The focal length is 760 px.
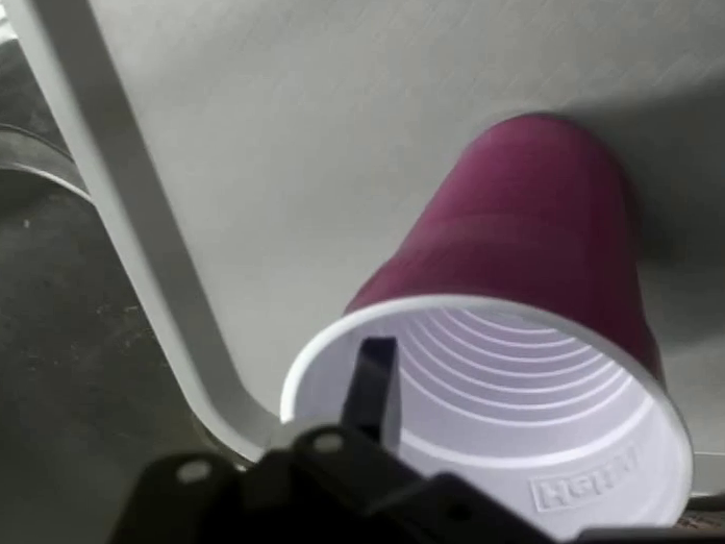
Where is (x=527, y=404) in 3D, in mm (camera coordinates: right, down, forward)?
(49, 39, 221)

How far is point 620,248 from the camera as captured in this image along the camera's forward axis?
0.194 metres

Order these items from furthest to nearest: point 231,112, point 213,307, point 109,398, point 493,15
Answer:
point 109,398, point 213,307, point 231,112, point 493,15

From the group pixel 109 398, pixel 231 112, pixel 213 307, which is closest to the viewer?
pixel 231 112

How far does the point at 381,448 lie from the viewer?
0.359 ft

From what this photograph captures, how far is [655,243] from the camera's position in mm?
258

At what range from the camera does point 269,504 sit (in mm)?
111

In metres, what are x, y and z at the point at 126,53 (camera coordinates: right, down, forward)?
(-0.080, -0.075, 0.276)

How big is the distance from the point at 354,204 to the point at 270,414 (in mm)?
135

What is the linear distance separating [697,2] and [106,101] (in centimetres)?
20.1

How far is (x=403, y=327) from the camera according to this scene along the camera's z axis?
0.219m

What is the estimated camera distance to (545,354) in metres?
0.225

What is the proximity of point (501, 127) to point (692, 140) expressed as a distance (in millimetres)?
61

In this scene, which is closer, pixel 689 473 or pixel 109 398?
pixel 689 473

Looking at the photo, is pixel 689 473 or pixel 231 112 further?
pixel 231 112

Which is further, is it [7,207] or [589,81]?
[7,207]

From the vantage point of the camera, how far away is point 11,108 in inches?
12.15

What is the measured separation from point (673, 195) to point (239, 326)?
19.4 cm

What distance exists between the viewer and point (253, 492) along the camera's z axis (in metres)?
0.113

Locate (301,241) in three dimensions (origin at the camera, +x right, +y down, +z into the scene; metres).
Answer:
(-0.023, -0.012, 0.305)

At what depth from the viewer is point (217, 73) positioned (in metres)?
0.270

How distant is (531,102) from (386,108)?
0.049 meters

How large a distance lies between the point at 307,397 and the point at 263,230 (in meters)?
0.141
